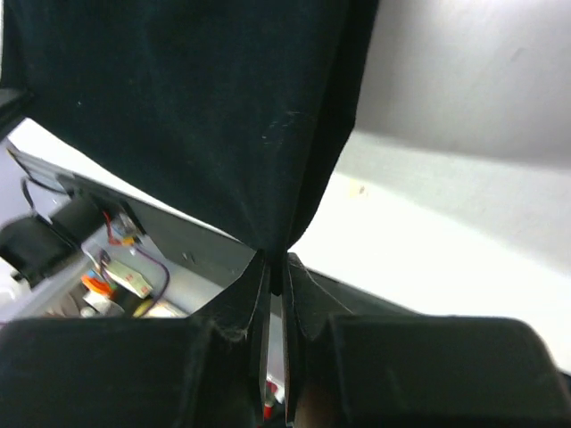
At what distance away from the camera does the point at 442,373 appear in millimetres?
30

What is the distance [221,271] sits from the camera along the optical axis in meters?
0.437

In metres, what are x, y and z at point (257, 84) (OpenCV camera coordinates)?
(-0.013, -0.062, 0.169)

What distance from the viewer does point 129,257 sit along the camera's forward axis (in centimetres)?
71.8

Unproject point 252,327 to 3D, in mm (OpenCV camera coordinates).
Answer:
(-6, 23, 70)

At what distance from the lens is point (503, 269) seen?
173 mm

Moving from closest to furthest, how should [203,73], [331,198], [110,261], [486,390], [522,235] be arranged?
1. [486,390]
2. [522,235]
3. [203,73]
4. [331,198]
5. [110,261]

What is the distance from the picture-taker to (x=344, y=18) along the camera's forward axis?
0.132 metres

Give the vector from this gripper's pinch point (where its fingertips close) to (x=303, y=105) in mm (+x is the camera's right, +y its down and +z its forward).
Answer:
(12, -68, 12)

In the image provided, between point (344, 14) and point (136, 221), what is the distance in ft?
1.454

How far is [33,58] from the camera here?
0.236m

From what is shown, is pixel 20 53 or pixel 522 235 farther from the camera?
pixel 20 53

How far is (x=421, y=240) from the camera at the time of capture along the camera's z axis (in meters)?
0.193

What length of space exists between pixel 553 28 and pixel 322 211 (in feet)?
0.485

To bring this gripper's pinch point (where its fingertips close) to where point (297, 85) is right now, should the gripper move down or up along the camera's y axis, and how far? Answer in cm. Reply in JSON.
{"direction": "up", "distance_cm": 7.6}

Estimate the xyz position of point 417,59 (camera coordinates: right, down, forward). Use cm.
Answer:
(4.9, -5.6, 12.7)

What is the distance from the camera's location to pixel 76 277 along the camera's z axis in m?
0.813

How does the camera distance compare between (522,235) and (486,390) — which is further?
(522,235)

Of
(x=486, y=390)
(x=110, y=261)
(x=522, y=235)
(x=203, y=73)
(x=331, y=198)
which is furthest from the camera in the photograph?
(x=110, y=261)

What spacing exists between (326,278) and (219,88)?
176mm

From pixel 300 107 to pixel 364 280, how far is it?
0.147 m

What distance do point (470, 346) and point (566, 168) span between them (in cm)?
12.7

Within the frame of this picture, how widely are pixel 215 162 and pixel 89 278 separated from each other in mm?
855

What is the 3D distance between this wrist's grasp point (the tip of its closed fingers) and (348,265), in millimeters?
119

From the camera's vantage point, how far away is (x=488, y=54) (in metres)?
0.113

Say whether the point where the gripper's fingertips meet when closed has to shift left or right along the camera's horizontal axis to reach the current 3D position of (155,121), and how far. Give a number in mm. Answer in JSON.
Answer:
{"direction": "left", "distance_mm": 76}

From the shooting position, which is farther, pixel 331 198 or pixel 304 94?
pixel 331 198
